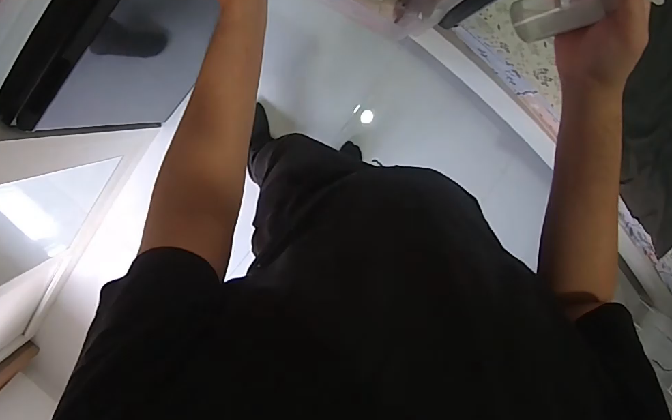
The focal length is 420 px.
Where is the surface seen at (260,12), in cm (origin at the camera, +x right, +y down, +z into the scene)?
(-7.4, -21.3, 41.1)

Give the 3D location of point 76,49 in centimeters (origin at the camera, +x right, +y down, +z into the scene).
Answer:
(-42.7, -26.8, 56.6)

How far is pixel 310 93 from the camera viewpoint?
4.551 ft

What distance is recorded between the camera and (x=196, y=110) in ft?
1.27

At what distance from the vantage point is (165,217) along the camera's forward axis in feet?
1.19

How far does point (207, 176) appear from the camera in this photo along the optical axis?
15.02 inches

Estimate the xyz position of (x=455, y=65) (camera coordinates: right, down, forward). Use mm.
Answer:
(392, -431, 1226)

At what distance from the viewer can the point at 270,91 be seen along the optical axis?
4.422 ft

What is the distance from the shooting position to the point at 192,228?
0.37 metres

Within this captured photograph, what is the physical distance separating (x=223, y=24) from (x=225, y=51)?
33mm

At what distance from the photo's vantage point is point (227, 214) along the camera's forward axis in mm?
400

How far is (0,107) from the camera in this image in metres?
0.53

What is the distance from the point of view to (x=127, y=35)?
3.668ft
